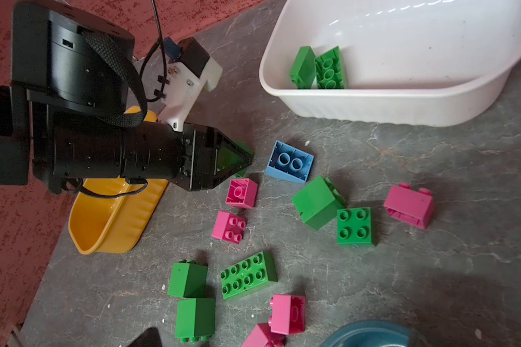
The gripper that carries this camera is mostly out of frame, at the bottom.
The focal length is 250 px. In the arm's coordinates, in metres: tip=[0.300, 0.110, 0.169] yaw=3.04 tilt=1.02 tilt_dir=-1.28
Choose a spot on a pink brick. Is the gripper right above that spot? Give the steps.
Pink brick: at (263, 344)
Going straight down, the gripper lands at: (349, 334)
Offset right in the picture ≈ -0.093 m
Offset up in the picture ≈ -0.008 m
Picture right, in the arm's axes = (cos(yaw), sin(yaw)) = (cos(3.04), sin(3.04)) = (-0.995, 0.101)
Picture up, in the arm's axes = (-sin(yaw), cos(yaw)) = (-0.101, -0.995)
Move = offset right × picture right + offset up × picture up = -0.093 × (-0.995, 0.101) + (-0.008) × (-0.101, -0.995) = (0.093, -0.001) m
New position = tip + move = (0.300, 0.110) + (0.093, -0.001) = (0.393, 0.109) m
Distance to move = √(0.093² + (-0.001)²) = 0.093 m
Lined up (within 0.02 m)? 0.093 ≥ 0.02, so no
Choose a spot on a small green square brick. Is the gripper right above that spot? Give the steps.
Small green square brick: at (196, 310)
Going straight down, the gripper lands at: (349, 334)
Offset right in the picture ≈ -0.186 m
Offset up in the picture ≈ 0.021 m
Picture right, in the arm's axes = (cos(yaw), sin(yaw)) = (cos(3.04), sin(3.04)) = (-0.995, 0.101)
Picture up, in the arm's axes = (-sin(yaw), cos(yaw)) = (-0.101, -0.995)
Move = offset right × picture right + offset up × picture up = -0.186 × (-0.995, 0.101) + 0.021 × (-0.101, -0.995) = (0.183, -0.040) m
New position = tip + move = (0.300, 0.110) + (0.183, -0.040) = (0.483, 0.070) m
Distance to move = √(0.183² + (-0.040)²) = 0.187 m
Lined up (within 0.02 m)? 0.187 ≥ 0.02, so no
